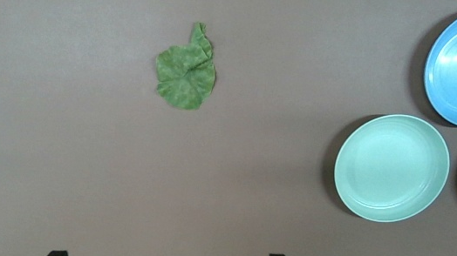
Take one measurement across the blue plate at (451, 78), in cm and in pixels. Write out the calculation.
True size ≈ 14.9 cm
Edge pixels: (445, 29), (445, 119)
Apparent size = 119 - 29 = 90 px
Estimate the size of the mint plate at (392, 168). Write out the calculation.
True size ≈ 19.7 cm
Edge pixels: (334, 168), (449, 168)
Apparent size = 449 - 334 = 115 px
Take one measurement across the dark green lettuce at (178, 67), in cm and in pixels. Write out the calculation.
True size ≈ 10.0 cm
Edge pixels: (156, 69), (214, 64)
Apparent size = √((214 - 156)² + (69 - 64)²) = 58 px
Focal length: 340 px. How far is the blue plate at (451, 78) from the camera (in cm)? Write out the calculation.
Depth = focal length × true size / apparent size = 340 × 14.9 / 90 = 56.3 cm
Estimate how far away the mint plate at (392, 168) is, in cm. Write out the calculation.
Depth = focal length × true size / apparent size = 340 × 19.7 / 115 = 58.2 cm
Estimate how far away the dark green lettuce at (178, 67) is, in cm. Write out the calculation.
Depth = focal length × true size / apparent size = 340 × 10.0 / 58 = 58.6 cm
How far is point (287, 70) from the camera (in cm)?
58.9
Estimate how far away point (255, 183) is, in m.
0.63
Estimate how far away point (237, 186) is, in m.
0.63
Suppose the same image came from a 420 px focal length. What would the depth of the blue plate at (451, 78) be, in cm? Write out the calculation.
Depth = focal length × true size / apparent size = 420 × 14.9 / 90 = 69.5 cm
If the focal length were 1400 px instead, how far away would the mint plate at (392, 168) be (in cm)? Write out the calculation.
Depth = focal length × true size / apparent size = 1400 × 19.7 / 115 = 239.8 cm
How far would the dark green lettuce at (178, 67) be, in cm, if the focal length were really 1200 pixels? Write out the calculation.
Depth = focal length × true size / apparent size = 1200 × 10.0 / 58 = 206.9 cm
